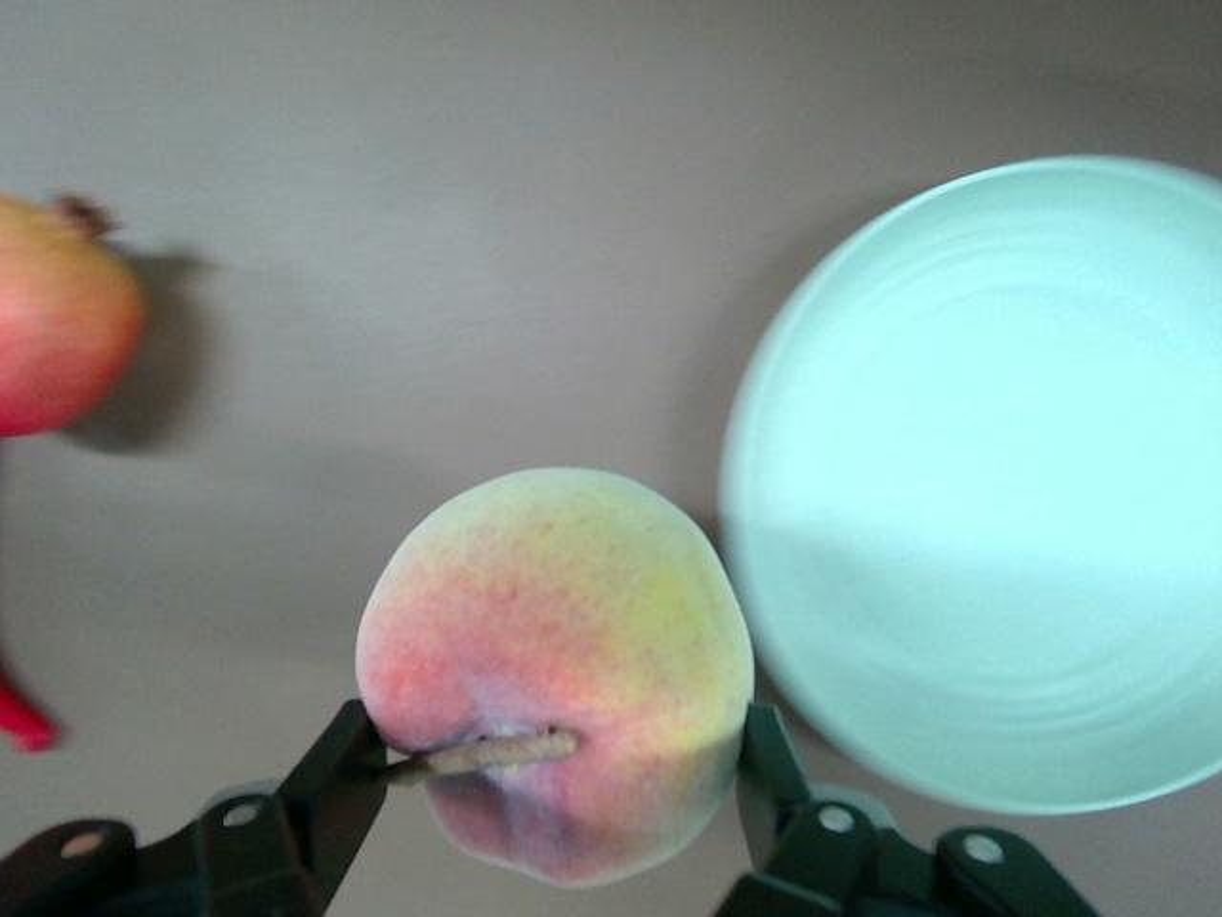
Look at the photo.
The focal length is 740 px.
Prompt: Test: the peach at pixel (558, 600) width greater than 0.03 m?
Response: Yes

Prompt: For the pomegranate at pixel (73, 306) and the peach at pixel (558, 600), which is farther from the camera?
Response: The pomegranate

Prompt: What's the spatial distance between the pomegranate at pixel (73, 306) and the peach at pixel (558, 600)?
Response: 0.207 m

